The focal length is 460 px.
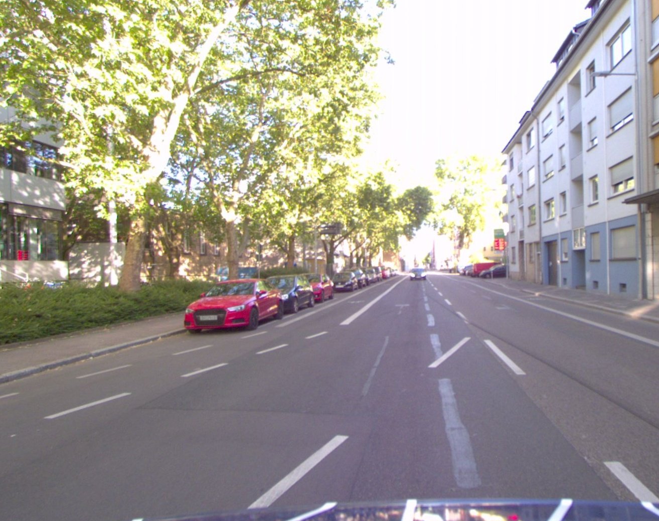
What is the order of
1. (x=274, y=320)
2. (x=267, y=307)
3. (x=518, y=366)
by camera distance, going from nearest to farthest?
(x=518, y=366) → (x=267, y=307) → (x=274, y=320)

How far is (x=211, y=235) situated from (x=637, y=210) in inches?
1874

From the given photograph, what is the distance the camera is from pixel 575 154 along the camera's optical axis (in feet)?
78.4

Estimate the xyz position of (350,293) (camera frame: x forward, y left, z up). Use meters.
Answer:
(30.09, -1.72, -2.21)

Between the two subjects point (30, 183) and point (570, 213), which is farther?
point (30, 183)

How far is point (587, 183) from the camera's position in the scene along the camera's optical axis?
2140 cm

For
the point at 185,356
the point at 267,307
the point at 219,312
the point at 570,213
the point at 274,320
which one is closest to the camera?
the point at 185,356

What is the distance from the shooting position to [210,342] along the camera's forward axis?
12.3 meters

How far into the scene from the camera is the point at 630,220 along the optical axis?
16.7m

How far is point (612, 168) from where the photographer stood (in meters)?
18.4

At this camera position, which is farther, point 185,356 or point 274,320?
point 274,320

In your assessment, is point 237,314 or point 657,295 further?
point 657,295

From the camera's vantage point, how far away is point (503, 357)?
25.6ft

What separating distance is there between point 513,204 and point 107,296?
34202 mm

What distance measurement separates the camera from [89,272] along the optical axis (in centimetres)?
4122

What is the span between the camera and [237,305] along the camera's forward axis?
12.8 metres

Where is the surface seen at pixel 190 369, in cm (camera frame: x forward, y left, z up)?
(881, 236, -198)

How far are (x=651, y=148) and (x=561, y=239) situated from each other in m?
11.5

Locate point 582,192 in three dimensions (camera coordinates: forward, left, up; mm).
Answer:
(23796, -14397, 3846)

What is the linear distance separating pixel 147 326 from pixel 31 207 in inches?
718

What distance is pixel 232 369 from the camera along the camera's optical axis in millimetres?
8538

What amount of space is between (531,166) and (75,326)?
3070cm

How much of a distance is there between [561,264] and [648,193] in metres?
11.3
